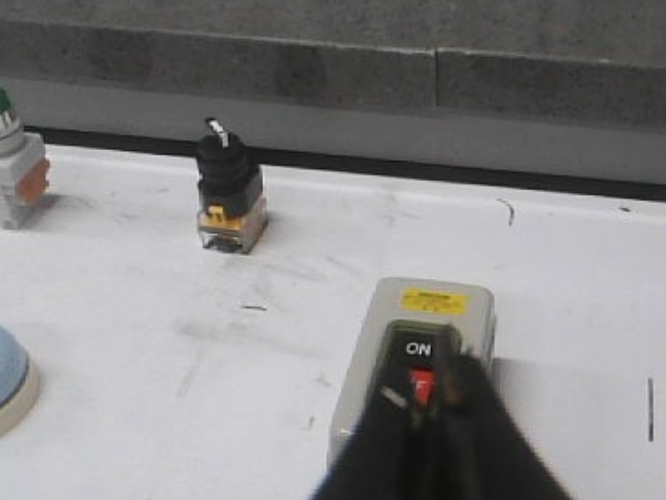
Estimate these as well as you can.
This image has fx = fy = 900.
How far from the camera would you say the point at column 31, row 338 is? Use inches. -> approximately 19 inches
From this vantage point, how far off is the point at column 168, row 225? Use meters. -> approximately 0.55 meters
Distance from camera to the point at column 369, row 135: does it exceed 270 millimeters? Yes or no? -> yes
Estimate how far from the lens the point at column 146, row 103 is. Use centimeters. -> approximately 59 centimeters
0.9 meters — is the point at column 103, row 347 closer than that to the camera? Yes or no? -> yes
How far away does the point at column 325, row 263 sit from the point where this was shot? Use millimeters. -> approximately 511 millimeters
